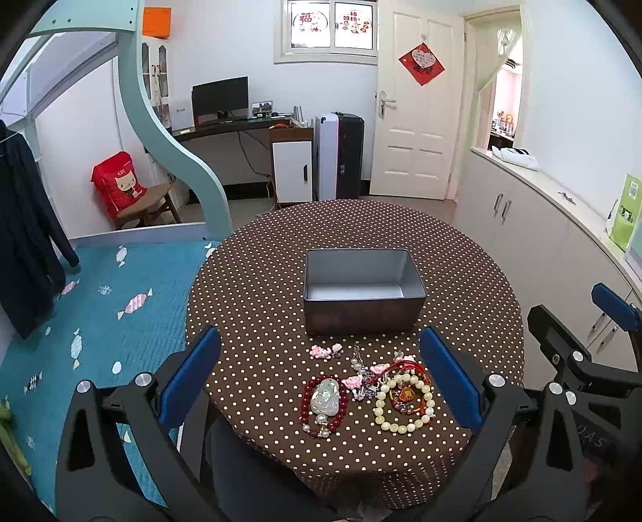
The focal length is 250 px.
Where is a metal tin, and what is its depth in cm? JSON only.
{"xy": [355, 290], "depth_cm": 36.5}
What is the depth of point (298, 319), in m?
0.33
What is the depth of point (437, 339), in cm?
9.6
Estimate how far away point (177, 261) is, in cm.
84.6
